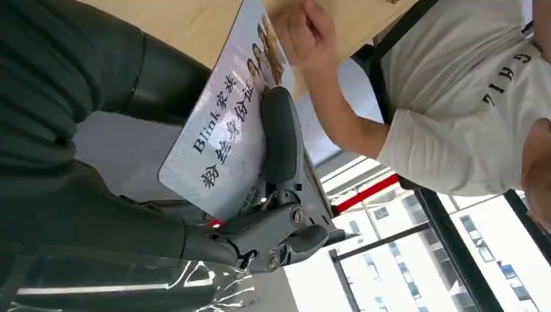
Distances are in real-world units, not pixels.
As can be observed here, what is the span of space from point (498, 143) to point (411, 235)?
3.21m

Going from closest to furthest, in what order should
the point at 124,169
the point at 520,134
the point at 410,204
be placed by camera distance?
the point at 520,134 → the point at 124,169 → the point at 410,204

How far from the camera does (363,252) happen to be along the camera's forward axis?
3803 millimetres

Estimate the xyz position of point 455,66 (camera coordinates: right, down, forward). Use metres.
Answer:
(0.410, -0.205, 0.653)

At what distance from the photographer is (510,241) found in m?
2.78

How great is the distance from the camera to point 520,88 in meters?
0.59

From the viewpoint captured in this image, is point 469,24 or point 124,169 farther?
point 124,169

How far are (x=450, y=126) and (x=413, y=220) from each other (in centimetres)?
326.2

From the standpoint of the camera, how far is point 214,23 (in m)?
0.39

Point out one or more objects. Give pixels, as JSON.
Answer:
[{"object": "card", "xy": [219, 131]}]

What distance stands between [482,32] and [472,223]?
119.48 inches

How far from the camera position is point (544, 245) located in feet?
8.45

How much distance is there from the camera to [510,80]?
0.60m

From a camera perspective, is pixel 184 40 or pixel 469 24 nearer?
pixel 184 40

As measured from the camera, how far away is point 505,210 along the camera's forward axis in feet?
9.35

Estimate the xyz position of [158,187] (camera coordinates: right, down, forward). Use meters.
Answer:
(-1.149, 0.307, 2.809)

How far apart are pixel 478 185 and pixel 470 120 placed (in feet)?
0.46

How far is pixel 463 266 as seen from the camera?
288.6 cm
